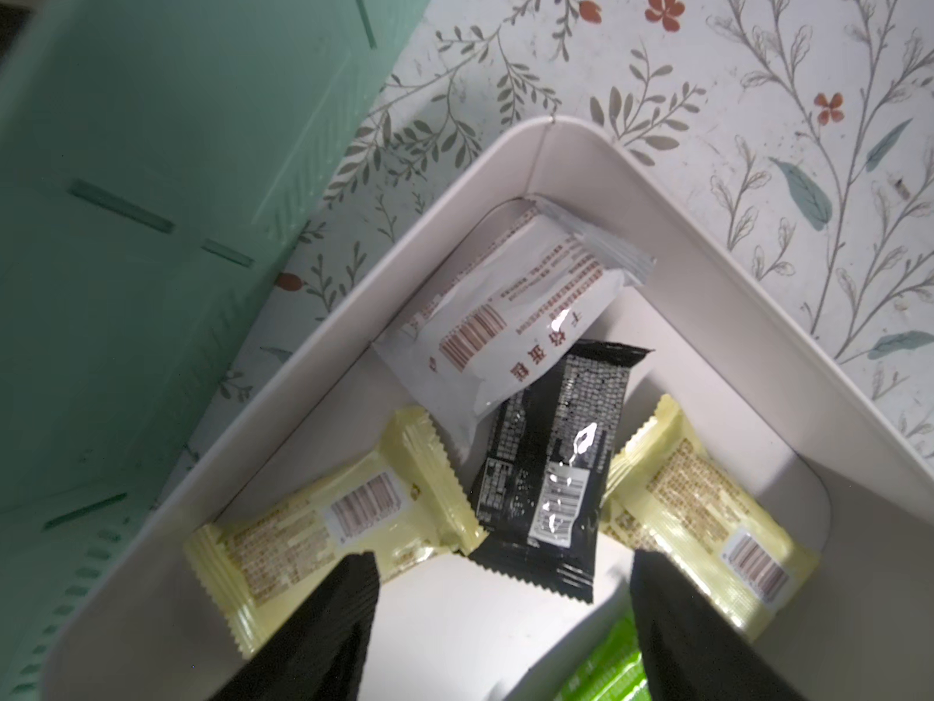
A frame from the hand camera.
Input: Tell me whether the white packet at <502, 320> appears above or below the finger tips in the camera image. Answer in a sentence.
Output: In the camera image, the white packet at <502, 320> is above the finger tips.
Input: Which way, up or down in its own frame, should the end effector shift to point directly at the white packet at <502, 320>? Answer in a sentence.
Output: In the gripper's frame, pointing straight at the white packet at <502, 320> requires the gripper to move up.
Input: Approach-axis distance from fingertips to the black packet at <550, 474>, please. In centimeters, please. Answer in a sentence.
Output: The axial distance from the jaws to the black packet at <550, 474> is 4.0 cm.
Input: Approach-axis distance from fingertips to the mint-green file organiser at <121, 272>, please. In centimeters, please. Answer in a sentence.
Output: The axial distance from the jaws to the mint-green file organiser at <121, 272> is 2.1 cm.
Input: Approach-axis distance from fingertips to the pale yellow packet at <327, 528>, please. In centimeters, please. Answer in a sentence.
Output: The axial distance from the jaws to the pale yellow packet at <327, 528> is 3.2 cm.
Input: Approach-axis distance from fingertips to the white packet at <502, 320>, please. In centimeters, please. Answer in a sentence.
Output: The axial distance from the jaws to the white packet at <502, 320> is 6.3 cm.
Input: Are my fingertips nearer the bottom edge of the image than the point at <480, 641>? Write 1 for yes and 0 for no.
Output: 0.
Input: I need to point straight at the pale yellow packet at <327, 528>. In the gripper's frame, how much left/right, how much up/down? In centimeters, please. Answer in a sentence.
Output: To center the pale yellow packet at <327, 528> on the tool axis, the gripper moves 5.8 cm to the left and 2.3 cm down.
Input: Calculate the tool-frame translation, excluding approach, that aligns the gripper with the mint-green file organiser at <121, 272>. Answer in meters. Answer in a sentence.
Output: The sideways and vertical offset from the gripper's axis to the mint-green file organiser at <121, 272> is 0.082 m to the left and 0.064 m up.
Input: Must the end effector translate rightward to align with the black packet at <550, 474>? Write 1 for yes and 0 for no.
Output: 1
